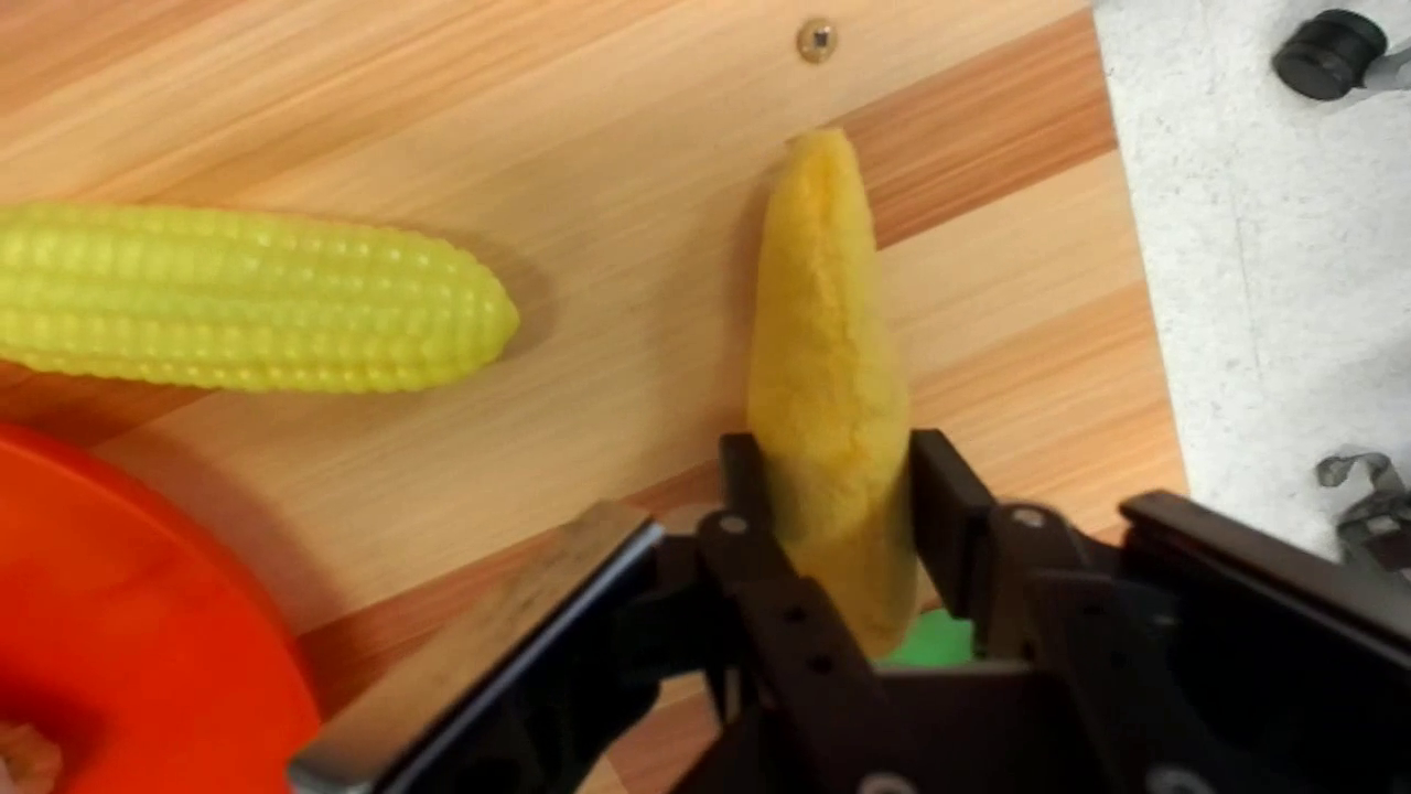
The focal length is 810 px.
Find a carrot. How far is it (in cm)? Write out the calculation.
Location: (824, 321)
Opposite edges: (747, 405), (907, 389)
Size in pixels = sqrt((907 - 747)^2 + (405 - 389)^2) = 161 px
True size: about 3.2 cm
Distance = focal length * true size / size in pixels = 810 * 3.2 / 161 = 16.1 cm
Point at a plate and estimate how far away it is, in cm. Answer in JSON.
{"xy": [144, 618], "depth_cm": 18.1}
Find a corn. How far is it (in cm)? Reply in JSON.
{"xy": [247, 298], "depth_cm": 13.4}
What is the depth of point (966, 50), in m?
0.16
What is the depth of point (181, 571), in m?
0.17
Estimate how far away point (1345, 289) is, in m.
0.75
